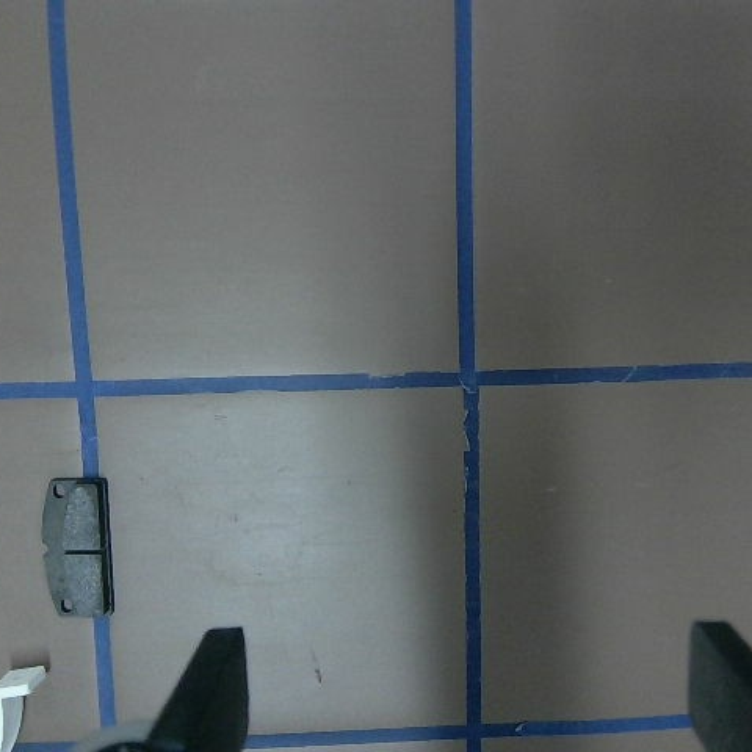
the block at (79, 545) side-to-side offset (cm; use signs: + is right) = -22.0
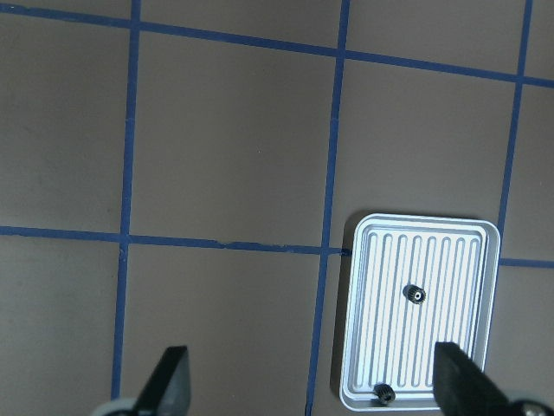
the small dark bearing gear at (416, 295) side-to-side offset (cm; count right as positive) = 16.5
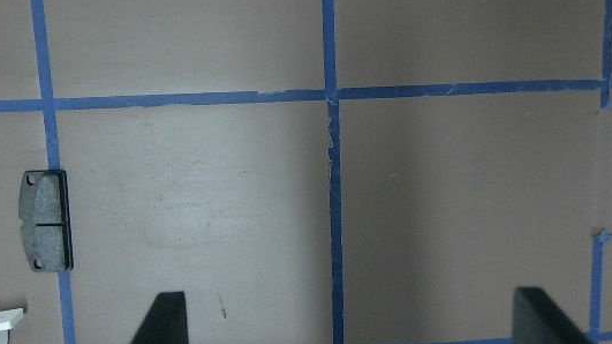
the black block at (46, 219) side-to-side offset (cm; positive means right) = -23.5
